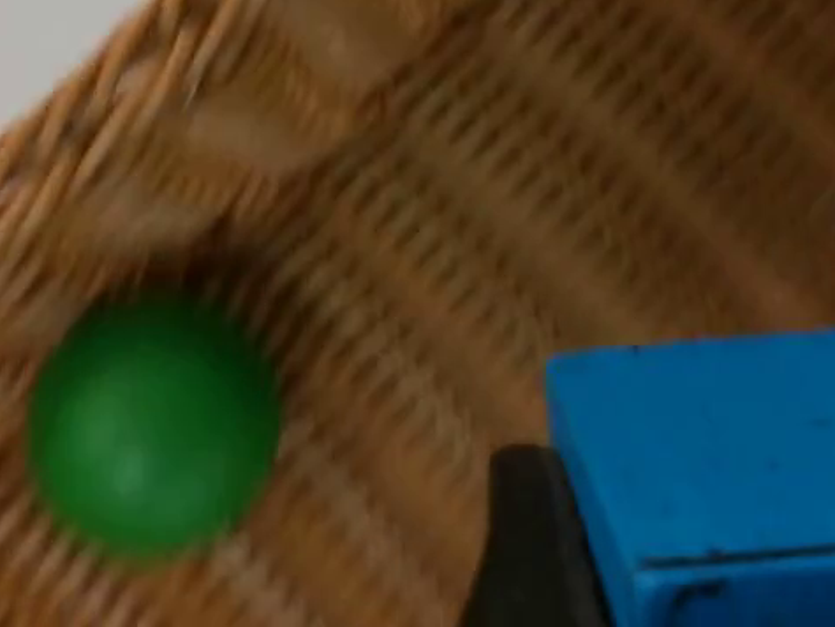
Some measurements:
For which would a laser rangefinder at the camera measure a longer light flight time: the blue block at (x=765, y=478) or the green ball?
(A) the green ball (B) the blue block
(A)
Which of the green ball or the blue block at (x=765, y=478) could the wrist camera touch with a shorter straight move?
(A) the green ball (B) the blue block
(B)
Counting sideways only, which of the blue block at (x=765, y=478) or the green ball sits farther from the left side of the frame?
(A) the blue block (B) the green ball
(A)
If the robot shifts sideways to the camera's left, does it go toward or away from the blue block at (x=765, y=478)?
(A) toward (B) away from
(B)
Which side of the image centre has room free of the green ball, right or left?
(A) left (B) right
(B)
